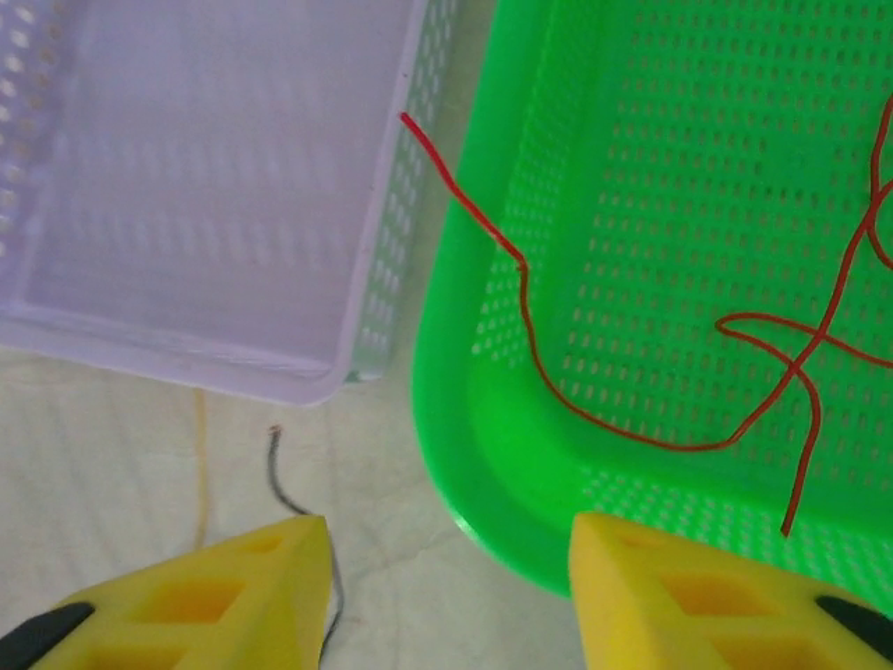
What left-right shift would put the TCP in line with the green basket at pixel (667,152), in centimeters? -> 10.6cm right.
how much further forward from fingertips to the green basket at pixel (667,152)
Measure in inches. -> Roughly 8.1in ahead of the tips.
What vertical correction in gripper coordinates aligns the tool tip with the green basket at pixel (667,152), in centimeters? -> Move 3.6cm up.
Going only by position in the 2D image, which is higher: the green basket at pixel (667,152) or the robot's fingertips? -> The green basket at pixel (667,152) is higher in the 2D image.
